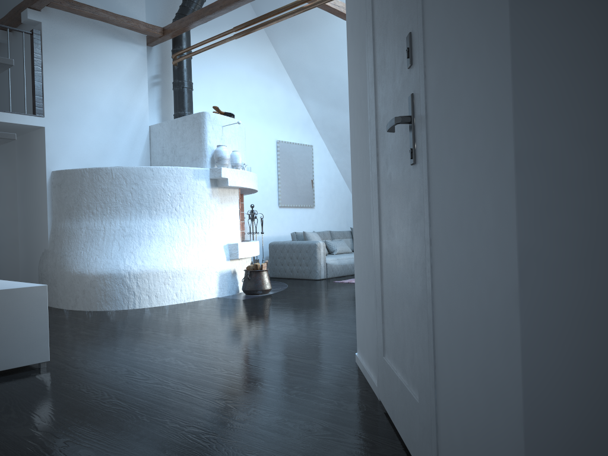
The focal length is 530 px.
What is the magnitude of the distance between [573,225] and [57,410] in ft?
7.79

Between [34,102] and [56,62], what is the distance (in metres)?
0.59

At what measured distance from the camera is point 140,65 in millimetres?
7218

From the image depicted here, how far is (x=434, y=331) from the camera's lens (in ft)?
4.84

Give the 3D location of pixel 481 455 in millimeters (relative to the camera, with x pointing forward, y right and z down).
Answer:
(1141, 384, 493)

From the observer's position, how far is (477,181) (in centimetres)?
111

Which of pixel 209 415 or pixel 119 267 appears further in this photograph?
pixel 119 267

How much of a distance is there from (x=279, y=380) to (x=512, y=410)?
1.94 m

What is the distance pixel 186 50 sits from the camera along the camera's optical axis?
7069 mm

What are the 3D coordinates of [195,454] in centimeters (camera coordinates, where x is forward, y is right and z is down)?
(189, -39, 81)

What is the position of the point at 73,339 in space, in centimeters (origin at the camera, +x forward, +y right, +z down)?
(408, -178, 87)

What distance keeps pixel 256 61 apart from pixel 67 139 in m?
3.84

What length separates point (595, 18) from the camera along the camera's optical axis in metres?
0.84

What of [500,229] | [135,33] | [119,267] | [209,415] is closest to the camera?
[500,229]

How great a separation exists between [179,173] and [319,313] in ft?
8.34

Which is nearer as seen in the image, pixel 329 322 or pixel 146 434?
pixel 146 434

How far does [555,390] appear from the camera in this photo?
0.89m

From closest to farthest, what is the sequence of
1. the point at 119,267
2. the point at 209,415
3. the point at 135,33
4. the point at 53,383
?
1. the point at 209,415
2. the point at 53,383
3. the point at 119,267
4. the point at 135,33

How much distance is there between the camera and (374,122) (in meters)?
2.28

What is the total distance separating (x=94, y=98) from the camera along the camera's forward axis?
671 centimetres

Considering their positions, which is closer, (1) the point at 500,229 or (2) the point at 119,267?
(1) the point at 500,229

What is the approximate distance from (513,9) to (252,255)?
6245 millimetres

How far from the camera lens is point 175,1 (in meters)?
7.90
